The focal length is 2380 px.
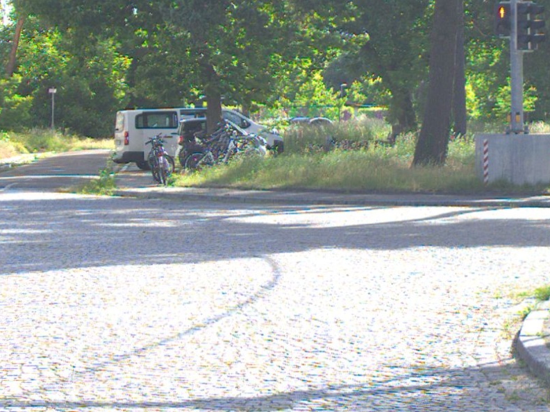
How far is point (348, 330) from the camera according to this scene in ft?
55.5

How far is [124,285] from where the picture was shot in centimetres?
2060

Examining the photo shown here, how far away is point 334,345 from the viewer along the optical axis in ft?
51.8

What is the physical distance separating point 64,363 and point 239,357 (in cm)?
122

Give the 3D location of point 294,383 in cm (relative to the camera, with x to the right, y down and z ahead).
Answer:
(11, 100, 1361)

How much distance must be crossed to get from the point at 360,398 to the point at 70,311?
5.70 metres

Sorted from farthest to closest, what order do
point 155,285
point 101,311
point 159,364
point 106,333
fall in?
point 155,285 → point 101,311 → point 106,333 → point 159,364

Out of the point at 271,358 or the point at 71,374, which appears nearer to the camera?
the point at 71,374

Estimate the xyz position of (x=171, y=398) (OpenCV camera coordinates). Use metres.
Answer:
(-0.56, 1.03, 12.81)

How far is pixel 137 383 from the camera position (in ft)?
44.2

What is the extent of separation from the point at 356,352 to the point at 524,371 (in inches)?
50.7

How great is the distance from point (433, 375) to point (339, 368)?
605 mm

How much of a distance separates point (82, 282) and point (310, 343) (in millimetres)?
5804

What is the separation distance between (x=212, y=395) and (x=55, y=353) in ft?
7.42

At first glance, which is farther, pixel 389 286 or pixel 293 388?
pixel 389 286

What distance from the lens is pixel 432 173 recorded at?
149 ft

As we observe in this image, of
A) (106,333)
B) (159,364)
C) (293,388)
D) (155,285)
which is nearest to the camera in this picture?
(293,388)

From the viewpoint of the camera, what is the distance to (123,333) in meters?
16.3

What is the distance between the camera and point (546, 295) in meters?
20.6

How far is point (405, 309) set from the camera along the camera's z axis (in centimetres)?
1880

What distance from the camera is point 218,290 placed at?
20.2 meters

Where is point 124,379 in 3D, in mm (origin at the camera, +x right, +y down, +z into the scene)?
(-862, 988, 13675)
